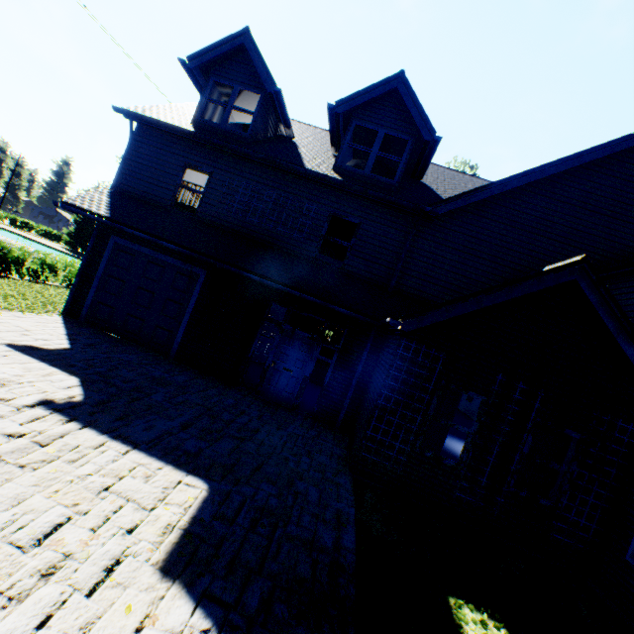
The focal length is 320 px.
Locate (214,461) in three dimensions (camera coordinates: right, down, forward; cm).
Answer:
(-171, 241, 530)

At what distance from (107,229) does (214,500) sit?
384 inches

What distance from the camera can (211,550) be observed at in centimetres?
366

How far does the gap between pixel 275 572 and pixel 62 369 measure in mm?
5853

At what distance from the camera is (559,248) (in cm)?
898

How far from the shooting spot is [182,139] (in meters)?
10.3

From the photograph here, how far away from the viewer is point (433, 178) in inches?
480

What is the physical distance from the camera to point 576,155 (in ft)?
28.2

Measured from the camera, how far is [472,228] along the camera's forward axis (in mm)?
9250

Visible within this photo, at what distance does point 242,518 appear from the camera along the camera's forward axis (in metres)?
4.27

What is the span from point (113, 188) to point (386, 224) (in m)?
8.88

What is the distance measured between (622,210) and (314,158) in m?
9.10

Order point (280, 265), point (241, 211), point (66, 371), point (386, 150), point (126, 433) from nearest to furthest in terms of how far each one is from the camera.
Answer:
point (126, 433) → point (66, 371) → point (280, 265) → point (241, 211) → point (386, 150)

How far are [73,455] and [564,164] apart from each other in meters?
12.5

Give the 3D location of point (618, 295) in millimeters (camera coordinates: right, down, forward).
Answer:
(7724, -545, 8117)

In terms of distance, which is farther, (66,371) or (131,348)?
(131,348)

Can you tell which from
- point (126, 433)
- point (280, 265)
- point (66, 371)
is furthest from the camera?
point (280, 265)

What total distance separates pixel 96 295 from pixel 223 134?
672cm

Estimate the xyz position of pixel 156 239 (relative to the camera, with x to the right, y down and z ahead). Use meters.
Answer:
(-4.40, -2.13, 8.66)

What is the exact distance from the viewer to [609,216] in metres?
8.89

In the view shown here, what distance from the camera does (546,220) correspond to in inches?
356

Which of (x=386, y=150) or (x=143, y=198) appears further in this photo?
(x=386, y=150)

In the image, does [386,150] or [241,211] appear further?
[386,150]
